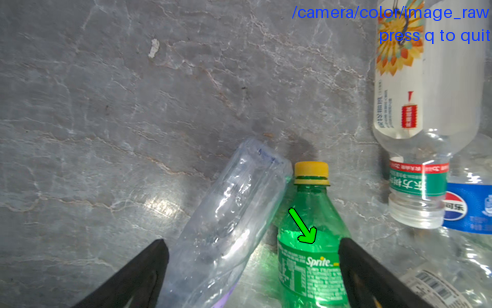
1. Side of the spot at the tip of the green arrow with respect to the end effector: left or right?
right
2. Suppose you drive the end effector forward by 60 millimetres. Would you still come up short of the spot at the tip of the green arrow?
No.
